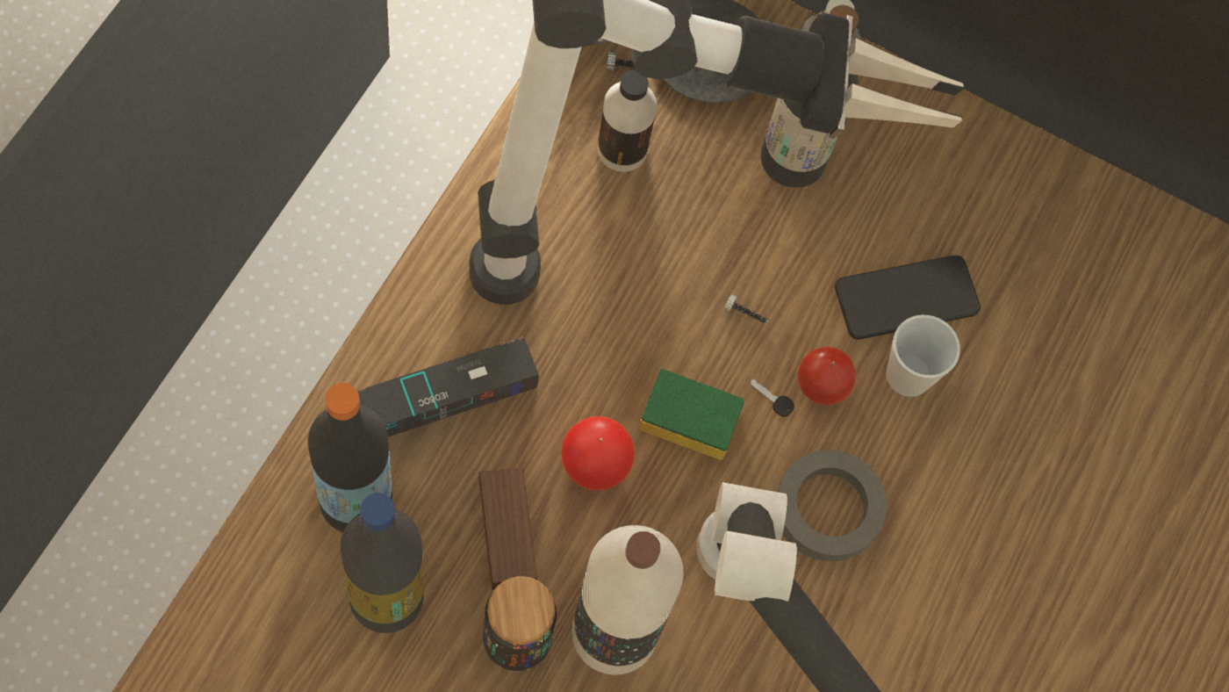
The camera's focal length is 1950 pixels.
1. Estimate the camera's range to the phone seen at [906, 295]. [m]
2.16 meters
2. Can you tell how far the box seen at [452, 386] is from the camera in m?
2.04 meters
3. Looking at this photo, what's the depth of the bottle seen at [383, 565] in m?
1.79 meters
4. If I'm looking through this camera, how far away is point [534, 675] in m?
1.97 meters
